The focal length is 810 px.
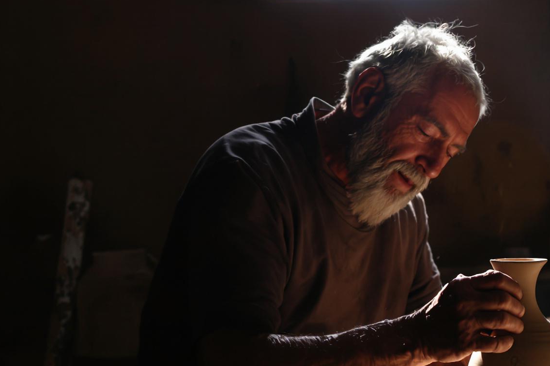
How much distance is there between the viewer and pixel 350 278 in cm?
251

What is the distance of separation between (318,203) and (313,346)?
61 cm

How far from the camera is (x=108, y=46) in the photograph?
4.22m

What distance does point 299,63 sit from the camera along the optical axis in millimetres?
4111

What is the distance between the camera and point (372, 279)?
258 centimetres

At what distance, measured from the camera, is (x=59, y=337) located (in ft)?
11.2

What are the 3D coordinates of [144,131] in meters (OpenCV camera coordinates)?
(-0.64, -0.26, 4.19)

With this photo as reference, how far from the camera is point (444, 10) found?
407cm

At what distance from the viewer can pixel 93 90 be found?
4.22 metres

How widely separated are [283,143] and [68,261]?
1424mm

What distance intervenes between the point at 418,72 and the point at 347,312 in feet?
2.52

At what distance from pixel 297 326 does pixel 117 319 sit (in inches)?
59.7

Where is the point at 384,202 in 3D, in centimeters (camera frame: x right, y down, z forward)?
(33, 6, 244)

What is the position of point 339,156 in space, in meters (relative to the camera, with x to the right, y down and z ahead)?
(0.20, -0.08, 2.51)

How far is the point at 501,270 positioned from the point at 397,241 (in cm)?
74

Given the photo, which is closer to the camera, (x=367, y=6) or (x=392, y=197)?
(x=392, y=197)

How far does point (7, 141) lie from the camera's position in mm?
4233

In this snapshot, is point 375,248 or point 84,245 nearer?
point 375,248

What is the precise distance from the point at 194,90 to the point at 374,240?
1853 millimetres

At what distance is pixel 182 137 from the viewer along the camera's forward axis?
417 centimetres

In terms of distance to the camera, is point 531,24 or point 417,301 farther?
point 531,24
